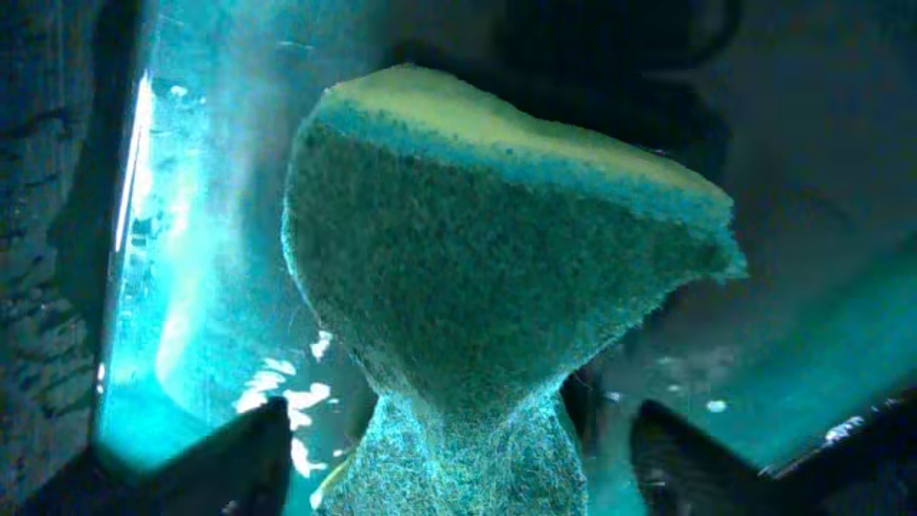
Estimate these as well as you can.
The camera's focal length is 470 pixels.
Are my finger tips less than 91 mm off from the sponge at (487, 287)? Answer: yes
